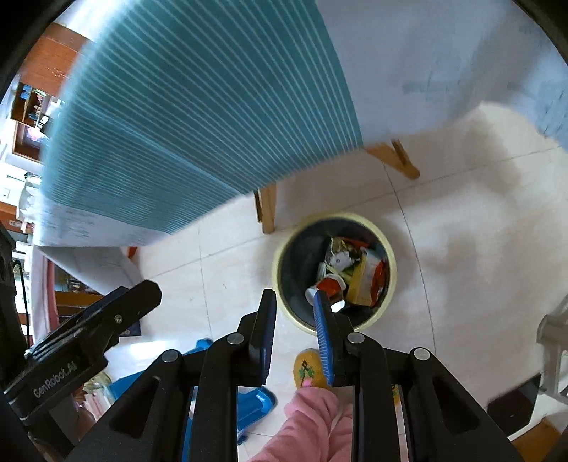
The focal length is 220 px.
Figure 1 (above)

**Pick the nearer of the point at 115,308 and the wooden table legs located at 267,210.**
The point at 115,308.

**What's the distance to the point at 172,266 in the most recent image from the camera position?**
98.2 cm.

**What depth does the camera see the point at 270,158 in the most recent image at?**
17.5 cm.

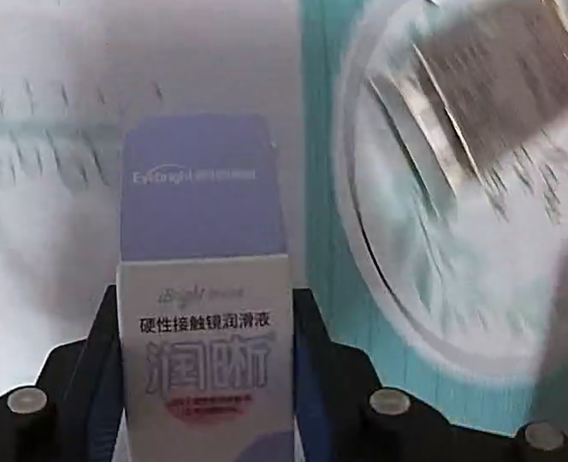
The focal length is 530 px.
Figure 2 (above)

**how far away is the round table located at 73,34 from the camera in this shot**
15.8 cm.

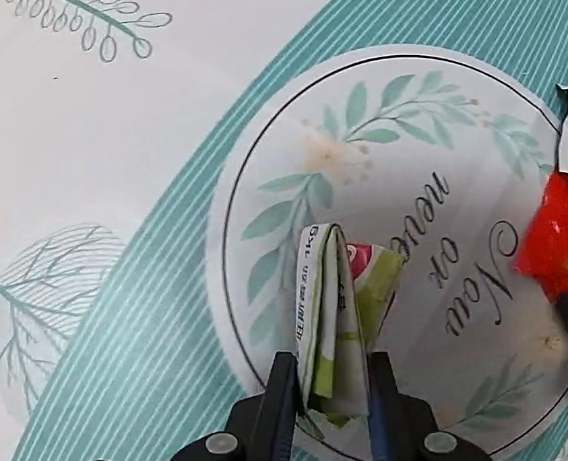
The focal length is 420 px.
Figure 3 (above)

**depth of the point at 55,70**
16.0 cm.

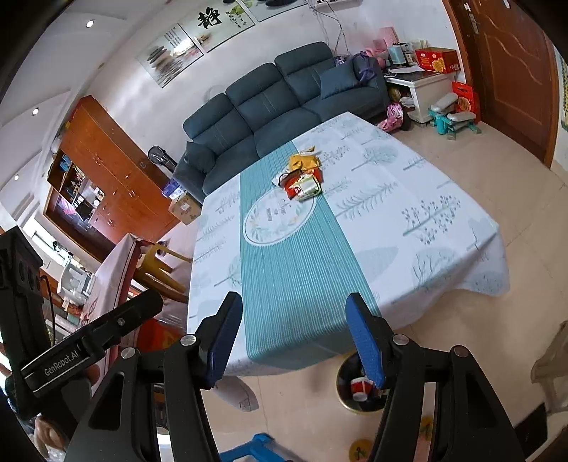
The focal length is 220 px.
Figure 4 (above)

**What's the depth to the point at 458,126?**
120.7 cm.

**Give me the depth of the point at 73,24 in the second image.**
15.8 cm.

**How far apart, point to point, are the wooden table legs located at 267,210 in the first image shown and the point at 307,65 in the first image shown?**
54.0 cm.

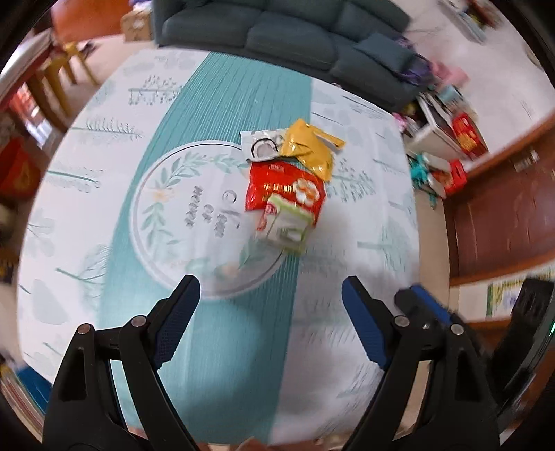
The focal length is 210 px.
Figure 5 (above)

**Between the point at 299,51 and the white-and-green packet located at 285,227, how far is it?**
131.5 cm.

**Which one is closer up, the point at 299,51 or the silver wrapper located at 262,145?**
The silver wrapper located at 262,145.

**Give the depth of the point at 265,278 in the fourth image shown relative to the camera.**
42.6 cm.

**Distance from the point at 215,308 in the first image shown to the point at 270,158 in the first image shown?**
80.2 cm.

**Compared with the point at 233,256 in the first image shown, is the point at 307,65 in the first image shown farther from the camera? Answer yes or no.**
No.

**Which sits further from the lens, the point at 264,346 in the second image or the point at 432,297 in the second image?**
The point at 432,297 in the second image.

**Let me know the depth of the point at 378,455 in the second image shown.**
7.7 cm.

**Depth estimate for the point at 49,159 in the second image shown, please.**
15.6 cm.

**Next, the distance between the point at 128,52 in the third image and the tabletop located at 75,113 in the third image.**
3.5 cm.

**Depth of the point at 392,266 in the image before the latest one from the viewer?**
31.4 cm.

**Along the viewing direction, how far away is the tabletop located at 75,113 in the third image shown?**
15.8 cm.

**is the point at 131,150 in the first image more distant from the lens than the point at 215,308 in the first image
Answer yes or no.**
No.

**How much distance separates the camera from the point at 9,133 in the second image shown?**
15.1 cm.

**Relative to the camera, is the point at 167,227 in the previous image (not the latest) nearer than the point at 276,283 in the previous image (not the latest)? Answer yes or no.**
No.

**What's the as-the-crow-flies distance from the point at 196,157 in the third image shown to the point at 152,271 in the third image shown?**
4.7 cm.

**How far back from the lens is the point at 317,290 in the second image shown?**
18.3 cm.

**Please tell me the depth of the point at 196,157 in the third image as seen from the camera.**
15.8 cm.

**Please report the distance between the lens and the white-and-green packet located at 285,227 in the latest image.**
24.8 cm.

